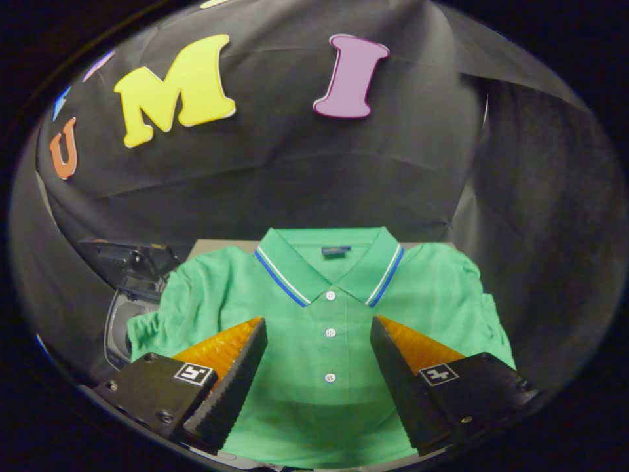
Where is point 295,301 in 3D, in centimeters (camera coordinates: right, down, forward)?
(-1.7, 6.7, 17.9)

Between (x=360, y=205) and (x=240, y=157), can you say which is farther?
(x=360, y=205)

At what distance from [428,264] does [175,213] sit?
73.4 centimetres

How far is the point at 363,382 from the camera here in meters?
0.121

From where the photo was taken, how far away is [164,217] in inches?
24.07

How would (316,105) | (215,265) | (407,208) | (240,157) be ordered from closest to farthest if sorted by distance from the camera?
(215,265), (316,105), (240,157), (407,208)

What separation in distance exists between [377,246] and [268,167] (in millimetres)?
441

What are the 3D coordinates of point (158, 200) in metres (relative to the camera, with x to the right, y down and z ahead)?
(-0.520, -0.135, 0.550)

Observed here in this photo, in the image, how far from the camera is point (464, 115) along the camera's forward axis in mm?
334

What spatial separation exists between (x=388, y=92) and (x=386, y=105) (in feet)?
0.155

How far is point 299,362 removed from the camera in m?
0.137

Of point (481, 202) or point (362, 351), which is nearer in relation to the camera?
point (362, 351)

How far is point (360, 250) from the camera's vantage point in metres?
0.216

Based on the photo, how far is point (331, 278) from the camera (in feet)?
0.649

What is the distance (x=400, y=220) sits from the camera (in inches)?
24.68

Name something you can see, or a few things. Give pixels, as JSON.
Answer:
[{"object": "table", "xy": [206, 248]}]

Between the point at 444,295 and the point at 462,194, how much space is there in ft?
1.619

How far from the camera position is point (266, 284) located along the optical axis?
193mm
